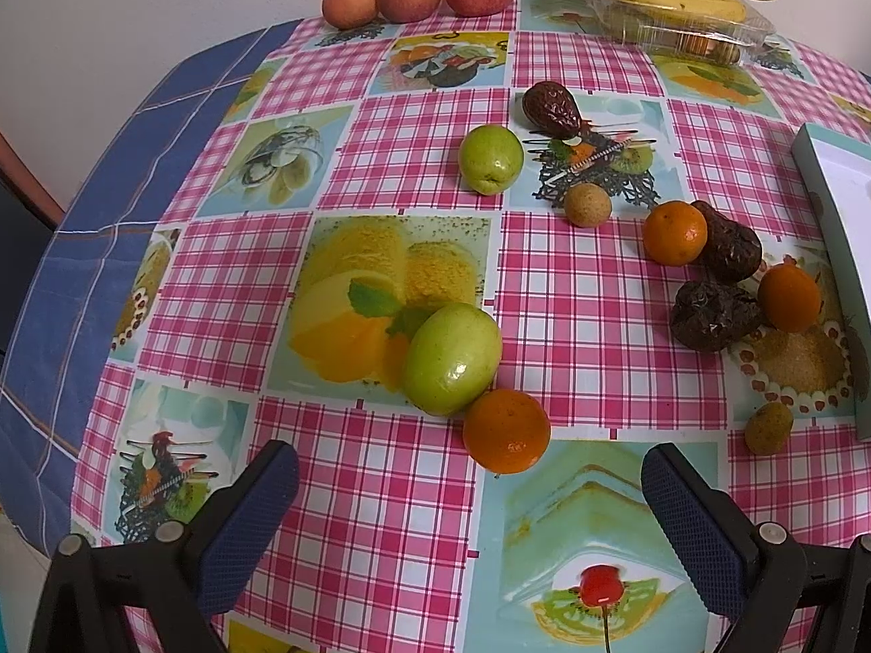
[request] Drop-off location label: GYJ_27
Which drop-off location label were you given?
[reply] The drop-off location label is GYJ_27.
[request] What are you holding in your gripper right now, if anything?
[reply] Nothing
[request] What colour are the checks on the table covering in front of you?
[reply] Pink and white
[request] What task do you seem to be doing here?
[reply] Picking up or sorting fruit
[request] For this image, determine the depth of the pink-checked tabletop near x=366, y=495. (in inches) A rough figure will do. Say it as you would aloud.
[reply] Seven inches.
